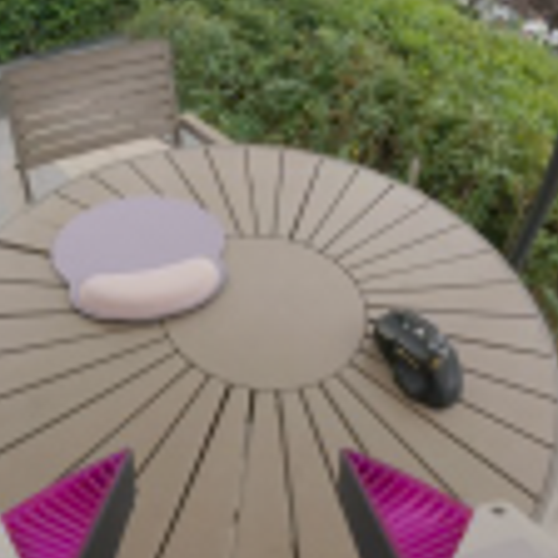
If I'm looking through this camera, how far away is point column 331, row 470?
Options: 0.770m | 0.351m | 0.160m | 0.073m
0.351m
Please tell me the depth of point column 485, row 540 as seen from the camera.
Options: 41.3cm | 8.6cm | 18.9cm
8.6cm
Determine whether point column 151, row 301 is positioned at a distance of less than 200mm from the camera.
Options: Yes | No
No
